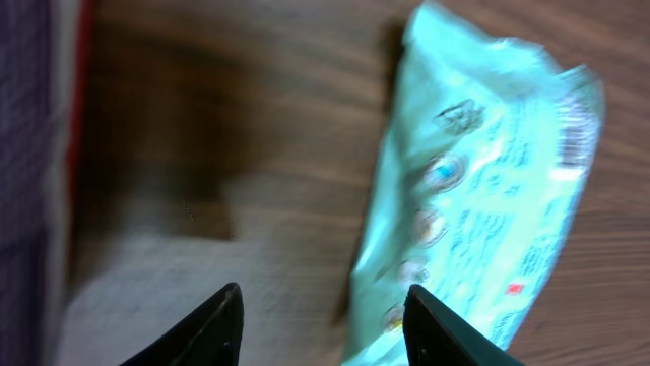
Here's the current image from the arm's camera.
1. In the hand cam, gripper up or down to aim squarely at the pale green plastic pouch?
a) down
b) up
b
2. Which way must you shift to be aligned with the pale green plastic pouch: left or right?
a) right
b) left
a
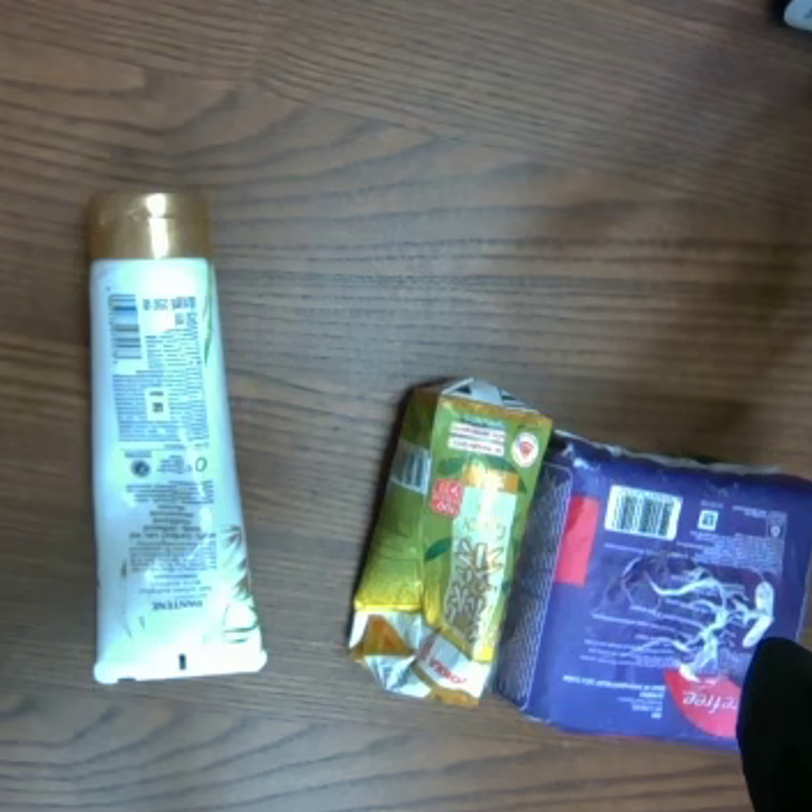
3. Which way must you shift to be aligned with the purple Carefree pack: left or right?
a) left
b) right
b
